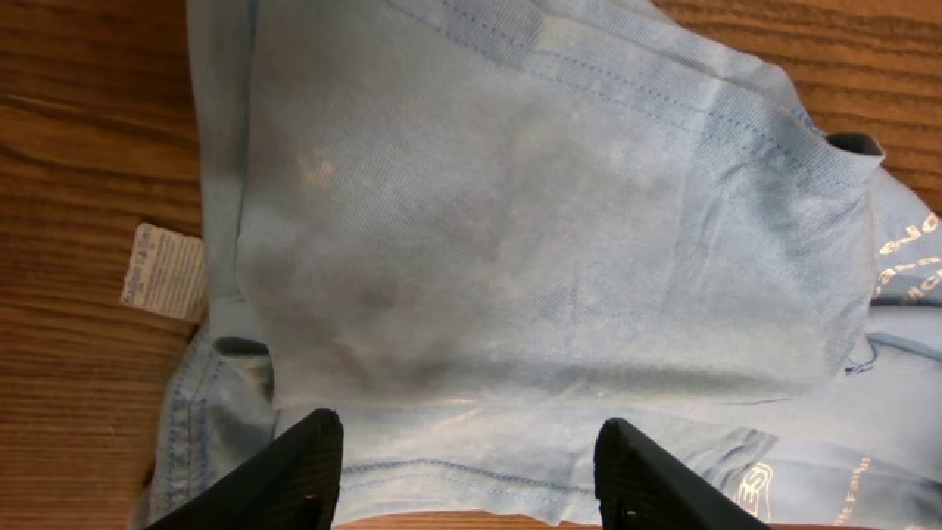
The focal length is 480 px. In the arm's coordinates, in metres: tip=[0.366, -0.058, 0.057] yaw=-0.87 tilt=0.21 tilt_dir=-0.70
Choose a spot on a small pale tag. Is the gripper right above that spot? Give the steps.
Small pale tag: at (165, 278)
Spot straight below the gripper: (432, 305)
Offset right in the picture: about -0.076 m
Offset up in the picture: about 0.009 m
Picture right, in the arm's axes = (cos(yaw), sin(yaw)) = (cos(-0.87), sin(-0.87)) = (0.645, -0.764)
Picture up, in the arm's axes = (-sin(yaw), cos(yaw)) = (0.764, 0.645)
Move = offset right * picture right + offset up * picture up = -0.076 * (0.645, -0.764) + 0.009 * (0.764, 0.645) = (-0.042, 0.064) m
New position = tip + move = (0.366, -0.058) + (-0.042, 0.064) = (0.324, 0.006) m
Distance to move = sqrt((-0.042)^2 + 0.064^2) = 0.077 m
Lined up (within 0.02 m)? 0.077 >= 0.02, so no
